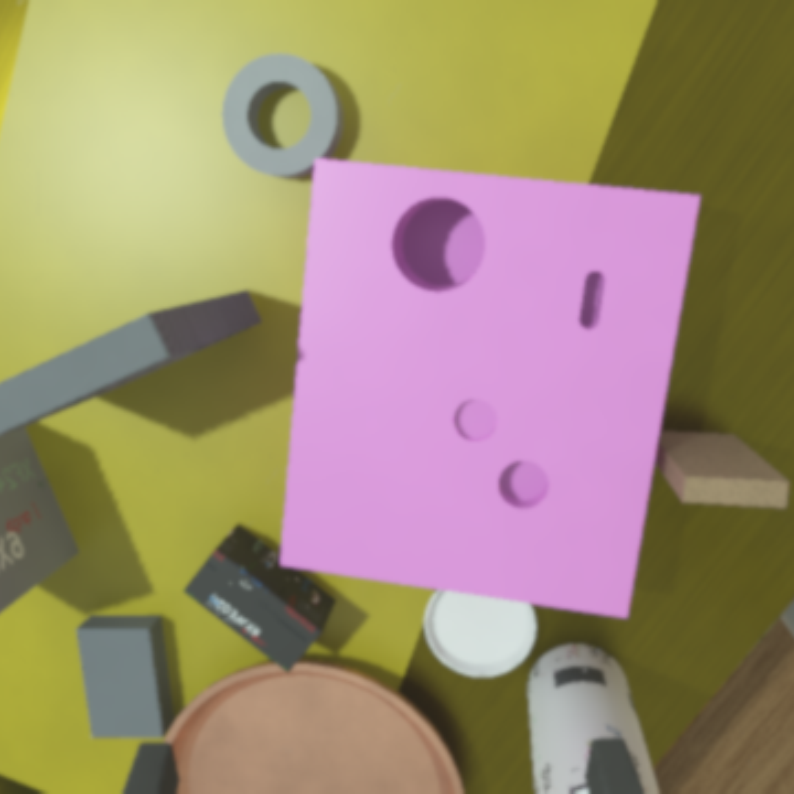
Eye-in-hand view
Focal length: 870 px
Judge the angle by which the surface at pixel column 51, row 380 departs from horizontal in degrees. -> 0
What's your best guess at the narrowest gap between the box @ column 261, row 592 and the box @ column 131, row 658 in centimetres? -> 4.4
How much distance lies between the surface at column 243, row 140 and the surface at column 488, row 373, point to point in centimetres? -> 16.8
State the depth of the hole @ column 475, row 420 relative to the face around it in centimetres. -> 0.5
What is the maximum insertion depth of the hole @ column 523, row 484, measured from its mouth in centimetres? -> 1.3
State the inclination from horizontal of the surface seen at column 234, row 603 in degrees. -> 0
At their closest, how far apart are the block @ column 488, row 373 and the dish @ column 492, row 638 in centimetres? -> 0.8
